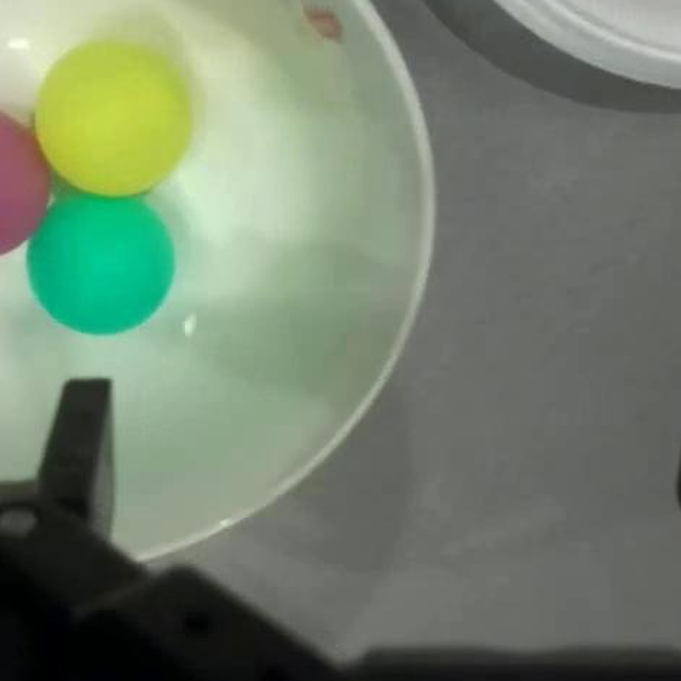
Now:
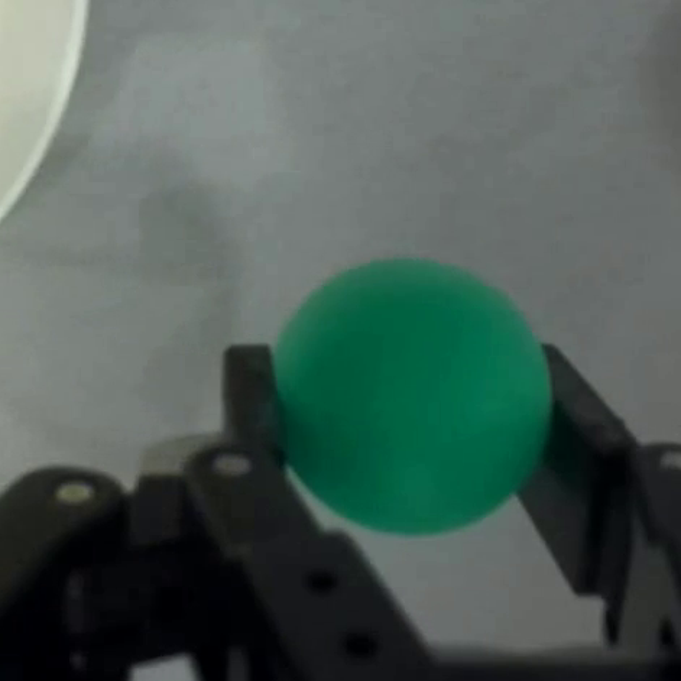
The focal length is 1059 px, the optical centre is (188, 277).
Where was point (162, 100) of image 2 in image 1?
[462, 263]
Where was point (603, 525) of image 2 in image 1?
on the gripper
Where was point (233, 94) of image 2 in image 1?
[525, 246]
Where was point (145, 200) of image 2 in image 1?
[457, 351]
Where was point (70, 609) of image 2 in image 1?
on the gripper
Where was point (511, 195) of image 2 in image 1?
out of view
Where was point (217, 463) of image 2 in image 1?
on the gripper
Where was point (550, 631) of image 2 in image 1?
out of view
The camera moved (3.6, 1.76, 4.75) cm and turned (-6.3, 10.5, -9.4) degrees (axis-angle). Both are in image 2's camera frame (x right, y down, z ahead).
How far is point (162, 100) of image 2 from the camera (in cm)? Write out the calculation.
In image 1: (462, 263)
Lens distortion: small
Corrected for the turn = (462, 263) rotated by (6.3, -10.5, 9.4) degrees = (272, 177)
Shift in x = 272 − 162 = 110 px
Pixels from centre = 272 − 188 = 84 px
Depth = (focal length × move right − pixels from centre × move ahead) / shift = (1059 × 3.6 − 84 × 4.75) / 110 = (3812.4 − 399) / 110 = 3413.4 / 110 = 31.0 cm
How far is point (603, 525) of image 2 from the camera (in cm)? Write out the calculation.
In image 1: it moves with the camera, so can't triangulate
Depth by eye ≈ 13.3 cm
